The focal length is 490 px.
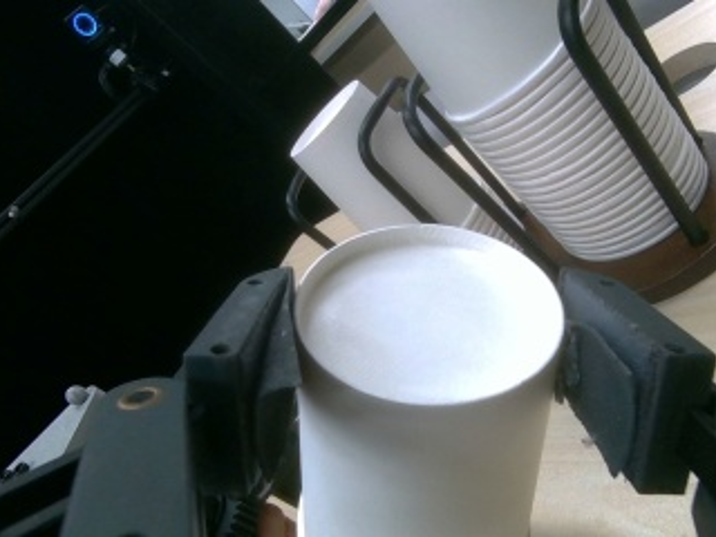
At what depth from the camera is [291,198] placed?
11.28 inches

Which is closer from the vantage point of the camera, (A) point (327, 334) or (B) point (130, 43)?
(A) point (327, 334)

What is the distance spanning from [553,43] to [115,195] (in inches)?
48.15

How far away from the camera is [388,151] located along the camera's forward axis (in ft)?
0.800

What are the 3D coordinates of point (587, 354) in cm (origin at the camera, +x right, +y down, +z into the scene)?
(4.0, 1.5, 8.3)

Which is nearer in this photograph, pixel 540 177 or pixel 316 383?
pixel 316 383

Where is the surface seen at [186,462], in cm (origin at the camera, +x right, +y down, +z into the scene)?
(-1.9, 2.2, 5.5)

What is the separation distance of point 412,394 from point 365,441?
1.3 centimetres

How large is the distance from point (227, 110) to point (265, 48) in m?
0.192

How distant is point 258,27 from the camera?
125.8 centimetres

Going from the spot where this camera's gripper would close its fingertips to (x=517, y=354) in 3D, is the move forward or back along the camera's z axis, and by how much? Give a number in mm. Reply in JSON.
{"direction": "back", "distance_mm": 29}

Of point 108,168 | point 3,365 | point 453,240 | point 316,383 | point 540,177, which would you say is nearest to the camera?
point 316,383

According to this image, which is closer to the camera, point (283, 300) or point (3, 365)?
point (283, 300)

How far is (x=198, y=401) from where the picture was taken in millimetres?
68

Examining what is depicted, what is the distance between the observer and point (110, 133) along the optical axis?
3.947 ft

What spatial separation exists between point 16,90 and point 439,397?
1.342 m

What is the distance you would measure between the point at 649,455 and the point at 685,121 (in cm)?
21.6

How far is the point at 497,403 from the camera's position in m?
0.077

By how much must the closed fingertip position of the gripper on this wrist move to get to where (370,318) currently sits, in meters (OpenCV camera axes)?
(-0.012, 0.003, -0.022)

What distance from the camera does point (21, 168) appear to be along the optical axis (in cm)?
109.0

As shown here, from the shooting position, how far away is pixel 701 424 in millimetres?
64

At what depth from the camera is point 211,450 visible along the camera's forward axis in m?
0.069

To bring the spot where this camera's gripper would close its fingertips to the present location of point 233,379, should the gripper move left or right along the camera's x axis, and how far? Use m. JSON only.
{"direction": "left", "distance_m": 0.031}

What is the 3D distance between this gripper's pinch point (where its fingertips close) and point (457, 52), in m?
0.111

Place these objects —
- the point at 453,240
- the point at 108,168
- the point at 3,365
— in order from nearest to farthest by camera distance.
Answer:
the point at 453,240
the point at 3,365
the point at 108,168

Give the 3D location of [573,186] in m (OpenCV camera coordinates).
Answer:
(0.090, -0.034, 0.198)

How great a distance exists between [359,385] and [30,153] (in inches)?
50.57
